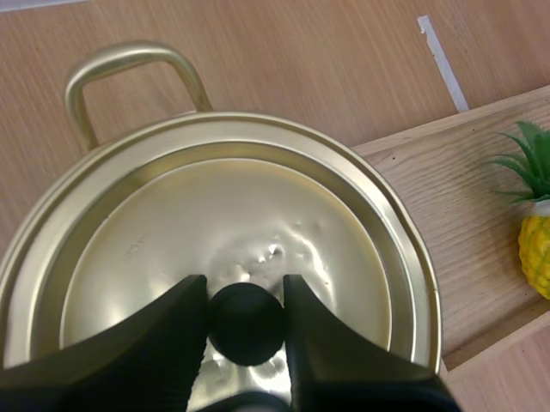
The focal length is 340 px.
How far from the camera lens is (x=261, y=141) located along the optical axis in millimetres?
142

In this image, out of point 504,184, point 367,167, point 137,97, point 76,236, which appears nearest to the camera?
point 76,236

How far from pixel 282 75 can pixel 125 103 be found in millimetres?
105

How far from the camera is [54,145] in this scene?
0.190 m

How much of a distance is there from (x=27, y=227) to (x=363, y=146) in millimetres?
178

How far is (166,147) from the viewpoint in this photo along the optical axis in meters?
0.132

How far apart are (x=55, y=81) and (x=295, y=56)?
0.154m

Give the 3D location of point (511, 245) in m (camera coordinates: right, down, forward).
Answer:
(0.175, 0.031, 0.251)

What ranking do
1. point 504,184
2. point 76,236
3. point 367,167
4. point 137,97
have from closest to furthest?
1. point 76,236
2. point 367,167
3. point 137,97
4. point 504,184

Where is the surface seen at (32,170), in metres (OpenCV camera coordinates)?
(-0.139, -0.020, 0.185)

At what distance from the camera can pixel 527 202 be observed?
261 millimetres

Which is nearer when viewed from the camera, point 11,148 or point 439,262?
point 11,148

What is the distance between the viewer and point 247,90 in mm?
226

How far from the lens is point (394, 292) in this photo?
0.494 feet

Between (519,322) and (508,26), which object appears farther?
(508,26)

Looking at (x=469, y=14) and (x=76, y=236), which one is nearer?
(x=76, y=236)

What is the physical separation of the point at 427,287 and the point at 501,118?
0.196 m

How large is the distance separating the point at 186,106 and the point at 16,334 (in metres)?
0.150

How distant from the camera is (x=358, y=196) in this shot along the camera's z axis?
5.90 inches

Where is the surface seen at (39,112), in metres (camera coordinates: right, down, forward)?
(-0.139, -0.054, 0.191)

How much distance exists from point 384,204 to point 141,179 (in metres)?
0.104

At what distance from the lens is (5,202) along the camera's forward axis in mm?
179

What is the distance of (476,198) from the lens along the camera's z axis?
0.250 metres
